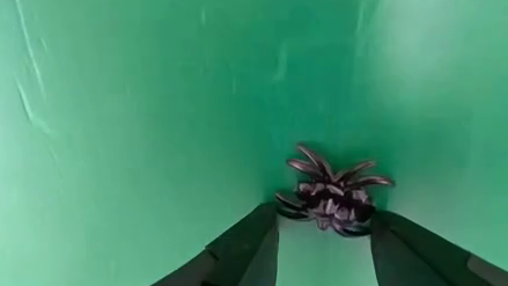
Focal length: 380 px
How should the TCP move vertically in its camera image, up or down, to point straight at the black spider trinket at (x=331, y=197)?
up
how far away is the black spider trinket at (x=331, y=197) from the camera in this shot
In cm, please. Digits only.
10
